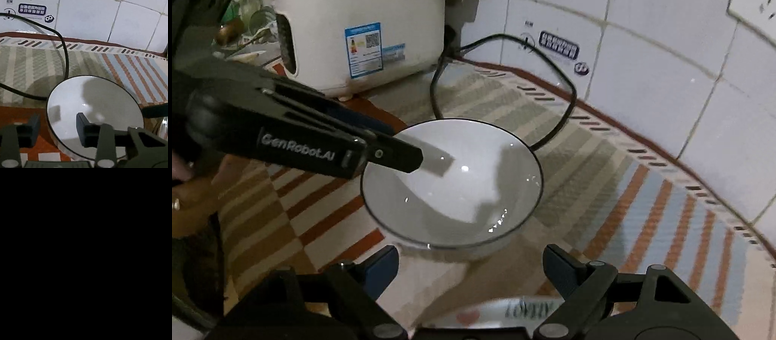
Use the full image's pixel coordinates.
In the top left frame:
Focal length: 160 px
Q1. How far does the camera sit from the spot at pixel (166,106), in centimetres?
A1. From where the picture was taken, the spot at pixel (166,106) is about 19.5 cm away.

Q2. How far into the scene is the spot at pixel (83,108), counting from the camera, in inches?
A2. Measured from the camera, the spot at pixel (83,108) is 8.4 in away.

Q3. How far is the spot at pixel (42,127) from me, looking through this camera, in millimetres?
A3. The spot at pixel (42,127) is at a depth of 212 mm.

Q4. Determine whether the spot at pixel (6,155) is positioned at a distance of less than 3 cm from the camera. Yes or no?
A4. No

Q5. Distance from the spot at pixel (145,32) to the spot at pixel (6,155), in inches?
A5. The spot at pixel (6,155) and the spot at pixel (145,32) sit about 19.2 in from each other.

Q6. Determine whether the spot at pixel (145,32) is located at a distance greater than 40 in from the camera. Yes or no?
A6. No

